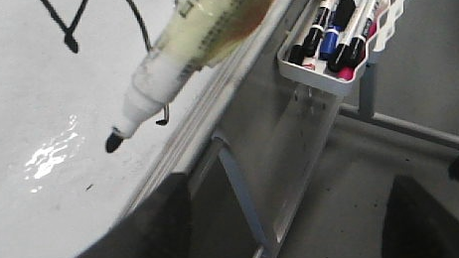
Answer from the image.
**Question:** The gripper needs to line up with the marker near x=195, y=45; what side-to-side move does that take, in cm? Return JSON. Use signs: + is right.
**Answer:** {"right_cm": -3.0}

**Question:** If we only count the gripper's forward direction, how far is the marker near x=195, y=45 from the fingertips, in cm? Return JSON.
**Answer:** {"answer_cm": 5.9}

